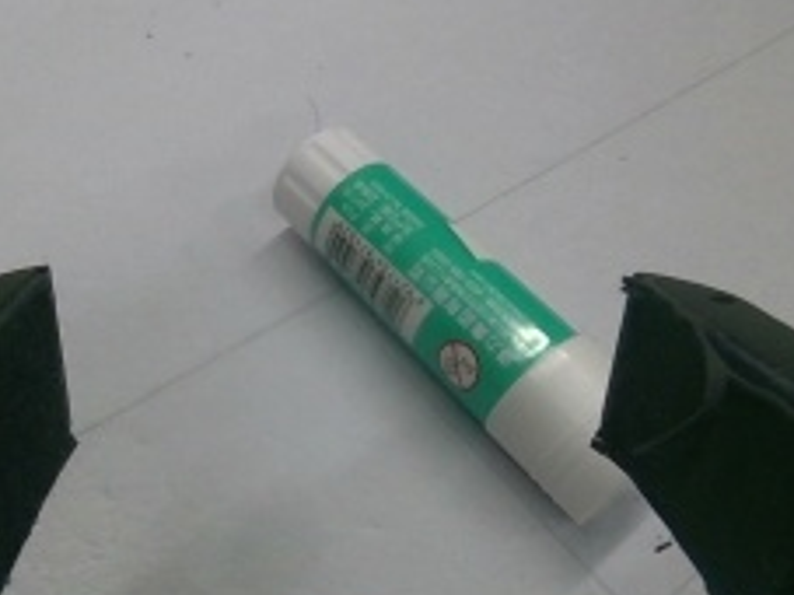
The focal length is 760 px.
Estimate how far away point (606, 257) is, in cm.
18.1
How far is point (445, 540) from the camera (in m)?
0.14
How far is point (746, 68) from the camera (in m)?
0.22
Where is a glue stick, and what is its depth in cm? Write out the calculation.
Location: (505, 355)
Opposite edges: (421, 360), (507, 274)
Apparent span = sqrt((507 - 421)**2 + (360 - 274)**2) = 122 px
Physical span ~ 2.3 cm
Depth = focal length * physical span / apparent span = 760 * 2.3 / 122 = 14.3 cm
